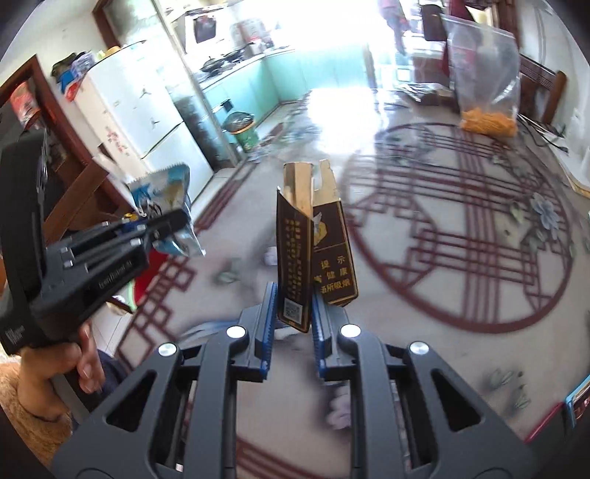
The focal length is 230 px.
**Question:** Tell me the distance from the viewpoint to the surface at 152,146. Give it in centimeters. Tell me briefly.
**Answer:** Close to 134.2 cm.

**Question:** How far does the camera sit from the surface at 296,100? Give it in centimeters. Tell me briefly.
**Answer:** 258.7 cm or so.

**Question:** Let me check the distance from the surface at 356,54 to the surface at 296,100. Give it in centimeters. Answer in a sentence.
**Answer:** My estimate is 103.9 cm.

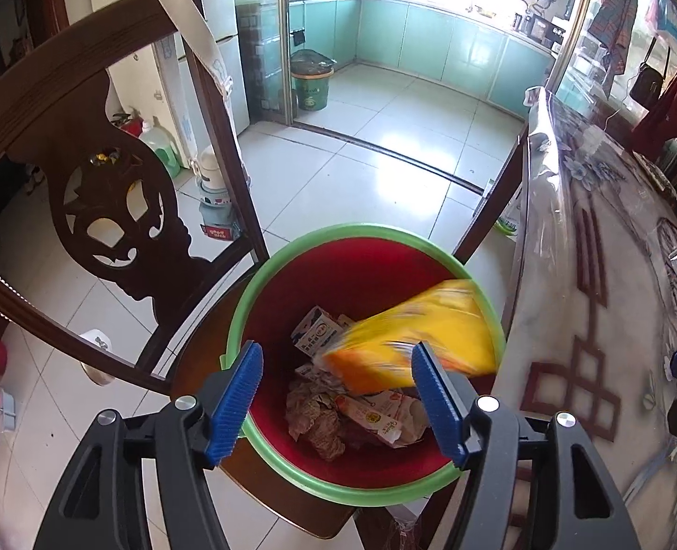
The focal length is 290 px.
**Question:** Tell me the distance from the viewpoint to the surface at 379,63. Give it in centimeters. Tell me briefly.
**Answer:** Close to 211.8 cm.

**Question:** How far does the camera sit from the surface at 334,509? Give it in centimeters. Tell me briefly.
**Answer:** 32.9 cm or so.

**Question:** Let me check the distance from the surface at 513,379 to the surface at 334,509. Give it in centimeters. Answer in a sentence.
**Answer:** My estimate is 35.6 cm.

